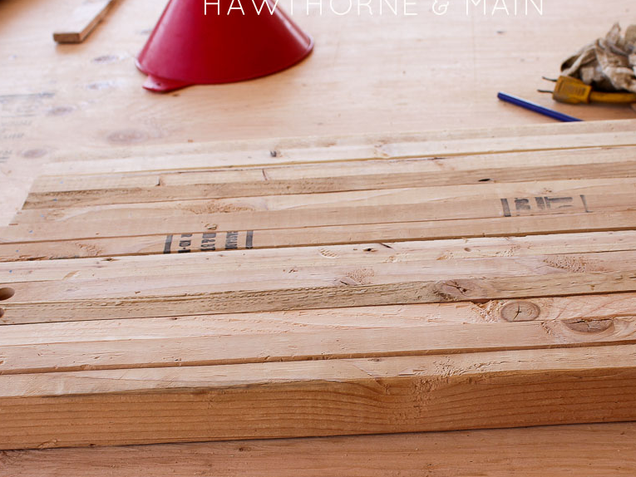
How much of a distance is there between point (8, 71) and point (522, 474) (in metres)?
1.28

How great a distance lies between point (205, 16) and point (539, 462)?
3.26 feet

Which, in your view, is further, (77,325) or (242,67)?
(242,67)

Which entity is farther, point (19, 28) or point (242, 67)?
point (19, 28)

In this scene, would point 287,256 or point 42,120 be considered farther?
point 42,120

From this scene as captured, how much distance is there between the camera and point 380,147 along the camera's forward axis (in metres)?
1.08

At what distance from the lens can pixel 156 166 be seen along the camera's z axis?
1.08 m

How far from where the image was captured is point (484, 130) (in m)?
1.10

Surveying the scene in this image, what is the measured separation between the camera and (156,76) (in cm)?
146

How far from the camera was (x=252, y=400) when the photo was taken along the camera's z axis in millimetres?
743

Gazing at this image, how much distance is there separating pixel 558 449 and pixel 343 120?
0.70m

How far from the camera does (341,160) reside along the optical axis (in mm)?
1058

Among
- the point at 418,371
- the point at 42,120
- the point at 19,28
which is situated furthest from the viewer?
the point at 19,28

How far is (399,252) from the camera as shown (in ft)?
2.88

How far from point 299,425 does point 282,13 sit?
958 mm

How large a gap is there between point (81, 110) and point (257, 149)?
1.50ft

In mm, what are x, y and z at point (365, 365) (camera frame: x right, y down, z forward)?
(44, 118, 738)

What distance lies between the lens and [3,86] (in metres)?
1.52

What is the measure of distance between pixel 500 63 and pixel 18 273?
35.5 inches

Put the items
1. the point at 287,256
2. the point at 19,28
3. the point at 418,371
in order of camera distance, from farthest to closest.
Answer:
the point at 19,28
the point at 287,256
the point at 418,371

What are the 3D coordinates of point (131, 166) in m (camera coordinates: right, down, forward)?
(-0.25, -0.10, 1.09)

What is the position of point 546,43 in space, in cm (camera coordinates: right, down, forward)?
(43, -36, 147)

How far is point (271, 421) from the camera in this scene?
2.48 ft
